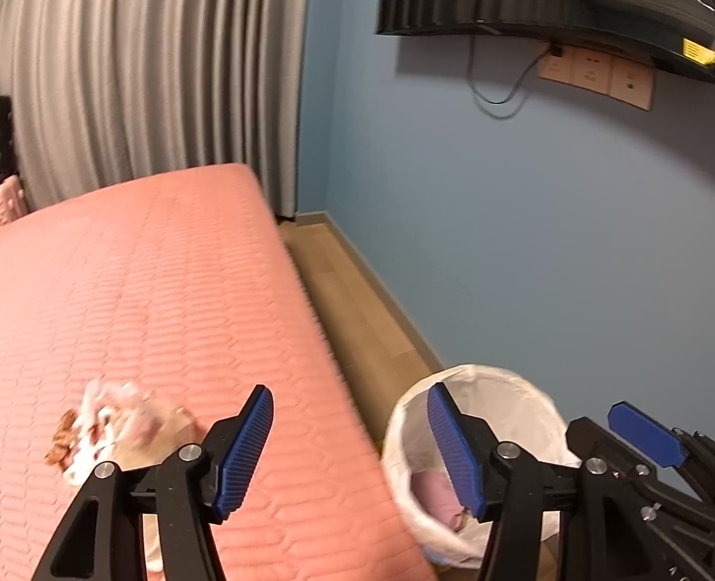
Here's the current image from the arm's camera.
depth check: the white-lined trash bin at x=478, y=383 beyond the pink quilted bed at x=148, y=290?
no
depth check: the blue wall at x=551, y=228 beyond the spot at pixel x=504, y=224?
no
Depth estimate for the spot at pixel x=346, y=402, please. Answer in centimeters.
roughly 35.2 centimeters
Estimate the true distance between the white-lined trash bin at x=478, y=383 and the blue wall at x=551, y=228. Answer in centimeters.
roughly 38.1 centimeters
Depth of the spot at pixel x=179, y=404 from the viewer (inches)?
roughly 11.9 inches
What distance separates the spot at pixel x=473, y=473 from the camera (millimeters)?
roughly 69 millimeters
